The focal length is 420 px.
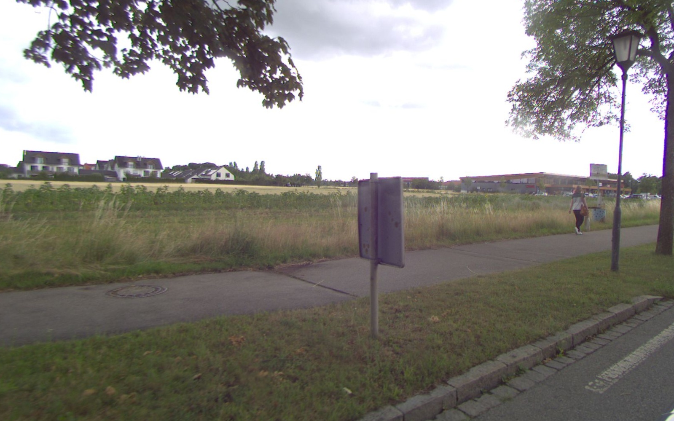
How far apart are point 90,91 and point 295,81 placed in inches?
84.9

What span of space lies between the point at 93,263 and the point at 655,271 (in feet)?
30.8

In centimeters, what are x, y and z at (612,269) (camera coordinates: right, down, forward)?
(487, 100, 726)

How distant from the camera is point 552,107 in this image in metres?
12.0

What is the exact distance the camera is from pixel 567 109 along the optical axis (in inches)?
468

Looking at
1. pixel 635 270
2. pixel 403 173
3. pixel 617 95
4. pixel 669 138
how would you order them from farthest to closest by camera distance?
pixel 617 95
pixel 669 138
pixel 635 270
pixel 403 173

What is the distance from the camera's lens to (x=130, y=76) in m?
4.49

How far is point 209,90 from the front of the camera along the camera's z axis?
178 inches

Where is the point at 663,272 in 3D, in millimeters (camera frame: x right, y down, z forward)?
(5504, 1015, 6897)

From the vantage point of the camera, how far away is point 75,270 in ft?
21.1

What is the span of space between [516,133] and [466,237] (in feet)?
10.3

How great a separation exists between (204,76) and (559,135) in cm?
1105

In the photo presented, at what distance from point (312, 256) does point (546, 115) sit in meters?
7.21

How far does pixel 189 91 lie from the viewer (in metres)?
4.56

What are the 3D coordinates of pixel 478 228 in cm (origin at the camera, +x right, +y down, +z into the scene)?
(439, 53, 1283)

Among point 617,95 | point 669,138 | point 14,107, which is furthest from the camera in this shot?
point 617,95

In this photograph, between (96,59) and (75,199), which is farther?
(75,199)

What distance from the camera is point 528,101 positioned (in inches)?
434

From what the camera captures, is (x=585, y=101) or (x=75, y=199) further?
(x=75, y=199)

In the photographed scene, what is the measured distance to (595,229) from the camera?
15669mm

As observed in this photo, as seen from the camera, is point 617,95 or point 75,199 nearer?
point 617,95

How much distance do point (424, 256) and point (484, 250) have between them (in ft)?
6.27

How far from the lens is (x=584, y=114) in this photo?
43.0ft
